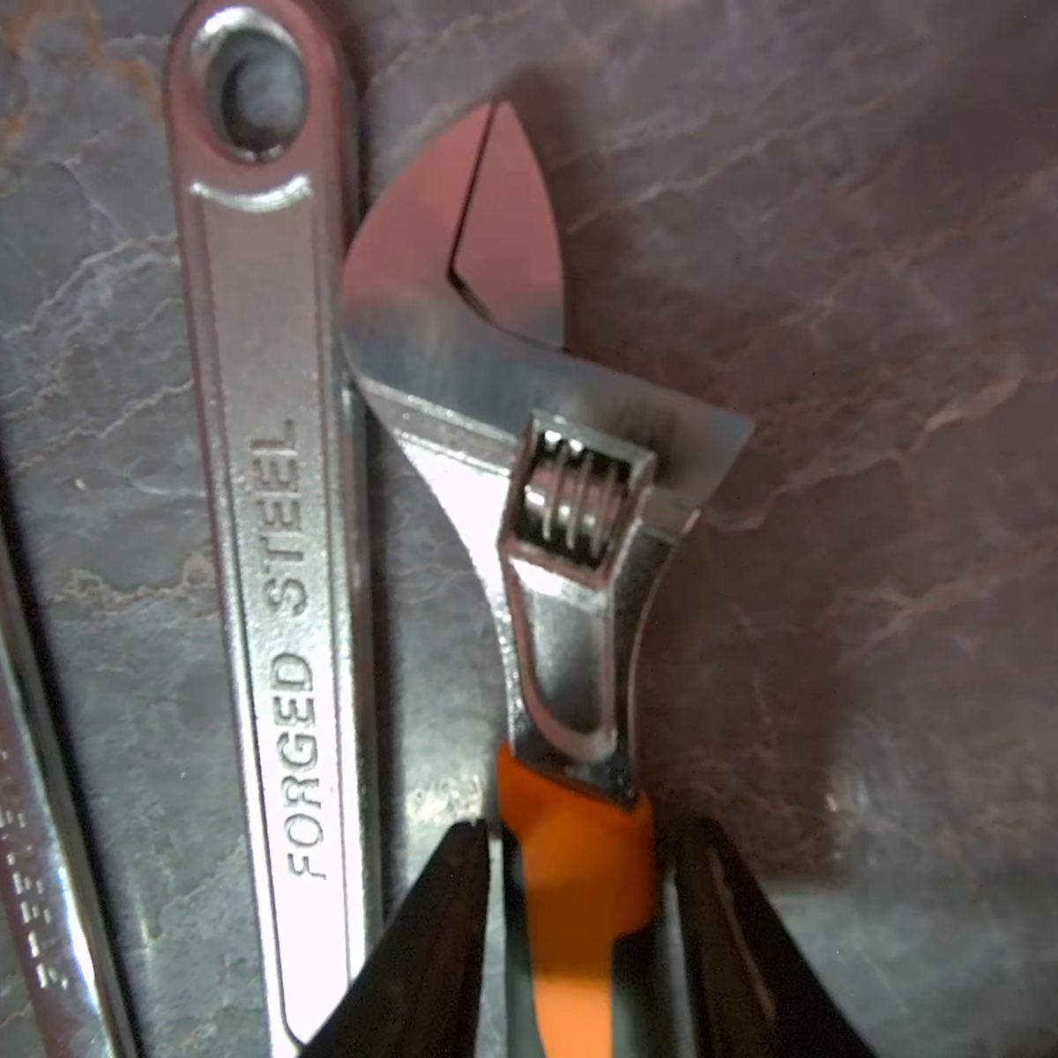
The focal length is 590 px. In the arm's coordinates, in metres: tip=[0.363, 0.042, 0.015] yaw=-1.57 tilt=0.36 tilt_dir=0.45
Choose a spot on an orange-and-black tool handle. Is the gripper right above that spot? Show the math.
Orange-and-black tool handle: at (577, 843)
Going straight down, the gripper lands at: (578, 857)
Offset right in the picture ≈ 0.001 m
Offset up in the picture ≈ 0.008 m
Picture right, in the arm's axes = (cos(yaw), sin(yaw)) = (cos(-1.57), sin(-1.57)) = (0.001, -1.000)
Picture up, in the arm's axes = (-sin(yaw), cos(yaw)) = (1.000, 0.001)
Move = offset right × picture right + offset up × picture up = 0.001 × (0.001, -1.000) + 0.008 × (1.000, 0.001) = (0.008, -0.001) m
Target = tip + move = (0.363, 0.042) + (0.008, -0.001) = (0.371, 0.041) m
Distance to move = √(0.008² + (-0.001)²) = 0.008 m
Lined up (within 0.02 m)? 0.008 < 0.02, so yes
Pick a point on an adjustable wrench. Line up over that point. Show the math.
Adjustable wrench: at (570, 465)
Going straight down, the gripper lands at: (578, 857)
Offset right in the picture ≈ -0.001 m
Offset up in the picture ≈ 0.059 m
Picture right, in the arm's axes = (cos(yaw), sin(yaw)) = (cos(-1.57), sin(-1.57)) = (0.001, -1.000)
Picture up, in the arm's axes = (-sin(yaw), cos(yaw)) = (1.000, 0.001)
Move = offset right × picture right + offset up × picture up = -0.001 × (0.001, -1.000) + 0.059 × (1.000, 0.001) = (0.059, 0.001) m
Target = tip + move = (0.363, 0.042) + (0.059, 0.001) = (0.422, 0.043) m
Distance to move = √(0.059² + 0.001²) = 0.059 m
Lined up to begin with (within 0.02 m)? 0.059 ≥ 0.02, so no
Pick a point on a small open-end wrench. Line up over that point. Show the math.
Small open-end wrench: at (259, 115)
Going straight down, the gripper lands at: (578, 857)
Offset right in the picture ≈ -0.049 m
Offset up in the picture ≈ 0.106 m
Picture right, in the arm's axes = (cos(yaw), sin(yaw)) = (cos(-1.57), sin(-1.57)) = (0.001, -1.000)
Picture up, in the arm's axes = (-sin(yaw), cos(yaw)) = (1.000, 0.001)
Move = offset right × picture right + offset up × picture up = -0.049 × (0.001, -1.000) + 0.106 × (1.000, 0.001) = (0.106, 0.049) m
Target = tip + move = (0.363, 0.042) + (0.106, 0.049) = (0.469, 0.091) m
Distance to move = √(0.106² + 0.049²) = 0.117 m
Lined up to begin with (within 0.02 m)? 0.117 ≥ 0.02, so no
